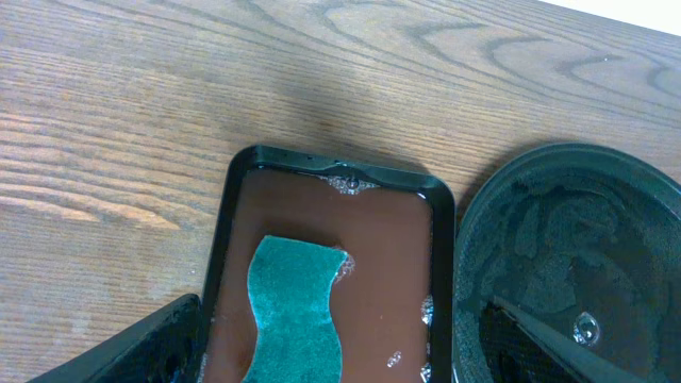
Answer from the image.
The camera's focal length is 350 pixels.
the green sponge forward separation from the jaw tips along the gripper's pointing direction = 13.9 centimeters.
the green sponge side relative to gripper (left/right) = Left.
